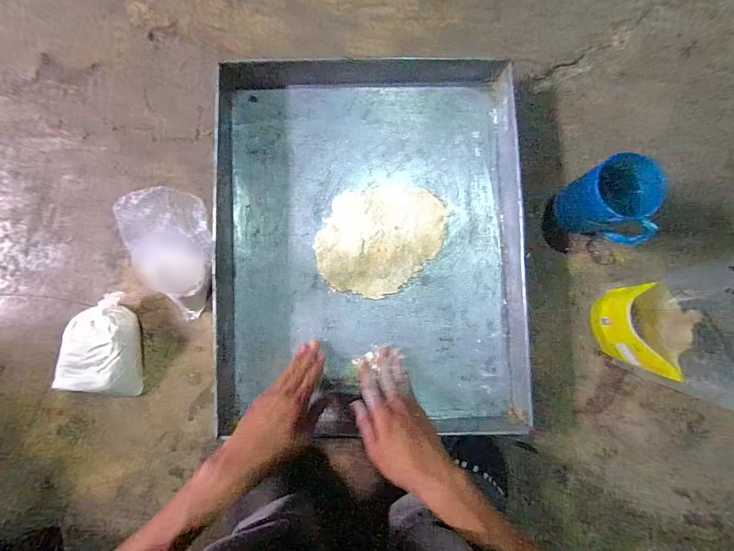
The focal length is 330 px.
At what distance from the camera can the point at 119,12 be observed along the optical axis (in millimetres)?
493

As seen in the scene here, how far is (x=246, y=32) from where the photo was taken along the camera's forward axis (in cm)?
50.5

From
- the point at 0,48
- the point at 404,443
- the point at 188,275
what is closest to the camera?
the point at 404,443

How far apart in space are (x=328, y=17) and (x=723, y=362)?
0.662m

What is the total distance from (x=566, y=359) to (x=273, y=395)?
1.356 feet

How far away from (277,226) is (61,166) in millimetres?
326

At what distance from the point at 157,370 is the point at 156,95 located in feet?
1.332

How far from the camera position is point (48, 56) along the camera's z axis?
1.579 feet

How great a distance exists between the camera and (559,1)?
50.0 cm

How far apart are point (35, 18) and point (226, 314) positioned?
51.4cm

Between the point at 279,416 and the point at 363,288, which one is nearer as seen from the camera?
the point at 279,416

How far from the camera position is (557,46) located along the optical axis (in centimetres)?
50.1

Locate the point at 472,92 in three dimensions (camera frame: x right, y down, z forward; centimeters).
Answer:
(15.8, -27.4, 49.6)

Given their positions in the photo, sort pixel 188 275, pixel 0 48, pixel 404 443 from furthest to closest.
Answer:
pixel 0 48
pixel 188 275
pixel 404 443

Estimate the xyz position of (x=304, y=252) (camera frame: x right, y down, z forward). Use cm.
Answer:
(-9.2, -3.4, 49.1)

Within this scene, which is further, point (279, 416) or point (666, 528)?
point (666, 528)

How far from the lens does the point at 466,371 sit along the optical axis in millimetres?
481

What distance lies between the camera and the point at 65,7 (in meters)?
0.488

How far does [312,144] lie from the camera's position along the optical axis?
49.9 centimetres

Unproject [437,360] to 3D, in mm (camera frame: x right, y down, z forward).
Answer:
(103, 124, 483)

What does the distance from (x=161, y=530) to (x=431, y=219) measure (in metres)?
0.464

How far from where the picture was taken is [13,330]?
0.476 meters

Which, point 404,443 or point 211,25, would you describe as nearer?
point 404,443
